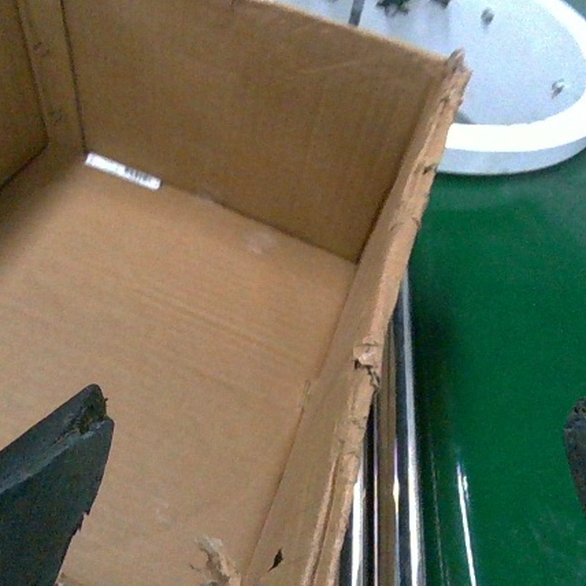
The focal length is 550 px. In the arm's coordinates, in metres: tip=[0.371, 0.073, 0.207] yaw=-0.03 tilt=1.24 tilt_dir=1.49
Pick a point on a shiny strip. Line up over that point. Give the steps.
Shiny strip: pixel (390, 488)
Spot straight below the gripper: below the image
Error right in the image ≈ 0.101 m
Error up in the image ≈ 0.084 m
Image right, in the arm's axes = (cos(yaw), sin(yaw)) = (cos(-0.03), sin(-0.03)) = (1.000, -0.030)
Image up, in the arm's axes = (-sin(yaw), cos(yaw)) = (0.030, 1.000)
Move = error right * image right + error up * image up = 0.101 * (1.000, -0.030) + 0.084 * (0.030, 1.000) = (0.104, 0.081) m
Goal = tip + move = (0.371, 0.073) + (0.104, 0.081) = (0.475, 0.154) m
Length of the move = sqrt(0.104^2 + 0.081^2) = 0.132 m
Lined up to begin with (within 0.02 m)? 0.132 >= 0.02, so no
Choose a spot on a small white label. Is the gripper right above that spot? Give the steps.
Small white label: pixel (125, 170)
Spot straight below the gripper: below the image
Error right in the image ≈ -0.123 m
Error up in the image ≈ 0.336 m
Image right, in the arm's axes = (cos(yaw), sin(yaw)) = (cos(-0.03), sin(-0.03)) = (1.000, -0.030)
Image up, in the arm's axes = (-sin(yaw), cos(yaw)) = (0.030, 1.000)
Move = error right * image right + error up * image up = -0.123 * (1.000, -0.030) + 0.336 * (0.030, 1.000) = (-0.113, 0.340) m
Goal = tip + move = (0.371, 0.073) + (-0.113, 0.340) = (0.258, 0.413) m
Length of the move = sqrt((-0.113)^2 + 0.340^2) = 0.358 m
Lined up (within 0.02 m)? 0.358 >= 0.02, so no
